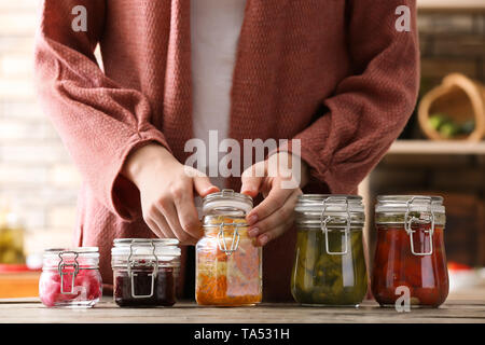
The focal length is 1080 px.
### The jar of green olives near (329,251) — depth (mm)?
1296 millimeters or so.

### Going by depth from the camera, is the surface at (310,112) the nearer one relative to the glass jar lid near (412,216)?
no

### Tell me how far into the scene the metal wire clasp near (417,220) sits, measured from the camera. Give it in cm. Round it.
About 131 centimeters from the camera.

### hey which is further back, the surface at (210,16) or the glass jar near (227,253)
The surface at (210,16) is deeper.

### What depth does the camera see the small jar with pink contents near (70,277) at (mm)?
I'd estimate 1325 millimeters.

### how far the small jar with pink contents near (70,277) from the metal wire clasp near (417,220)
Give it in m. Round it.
Somewhere around 0.43 meters.

